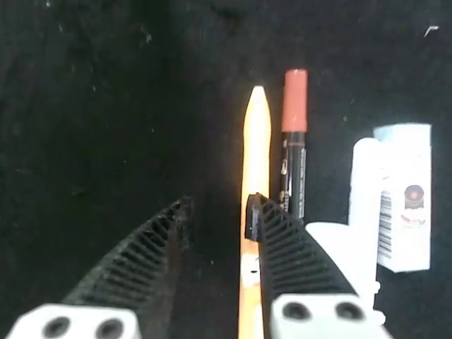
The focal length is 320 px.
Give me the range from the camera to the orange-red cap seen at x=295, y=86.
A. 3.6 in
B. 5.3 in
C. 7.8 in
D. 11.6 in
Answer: B
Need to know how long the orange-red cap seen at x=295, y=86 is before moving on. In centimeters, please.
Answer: 2.6 cm.
